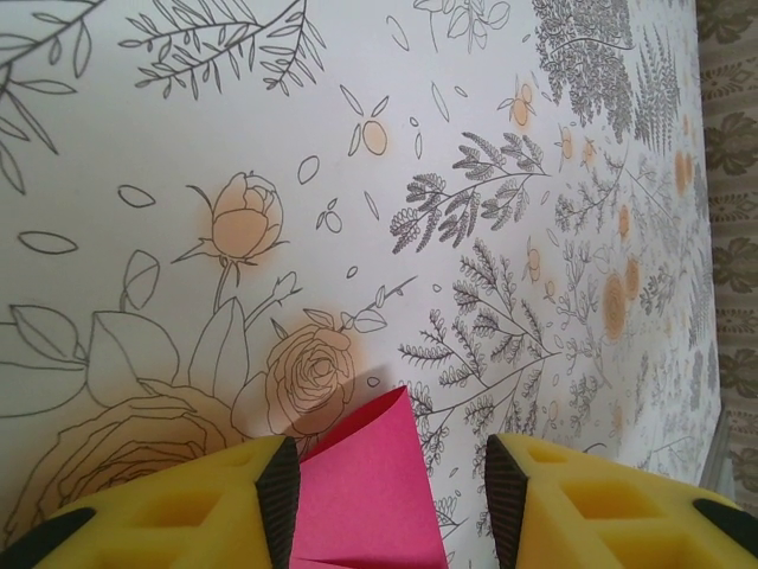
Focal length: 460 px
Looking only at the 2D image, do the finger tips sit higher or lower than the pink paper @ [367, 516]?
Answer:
higher
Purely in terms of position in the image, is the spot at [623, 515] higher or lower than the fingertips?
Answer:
lower
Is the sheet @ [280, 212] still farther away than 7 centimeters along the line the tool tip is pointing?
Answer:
no
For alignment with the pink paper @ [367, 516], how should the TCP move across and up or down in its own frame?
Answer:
0.2 inches to the left and 1.2 inches down
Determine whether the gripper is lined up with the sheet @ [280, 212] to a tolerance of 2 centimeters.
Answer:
no
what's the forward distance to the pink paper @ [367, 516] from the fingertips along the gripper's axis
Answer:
about 0.4 inches
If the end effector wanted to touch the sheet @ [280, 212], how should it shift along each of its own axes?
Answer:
1.0 inches to the left, 1.6 inches up and 1.2 inches forward
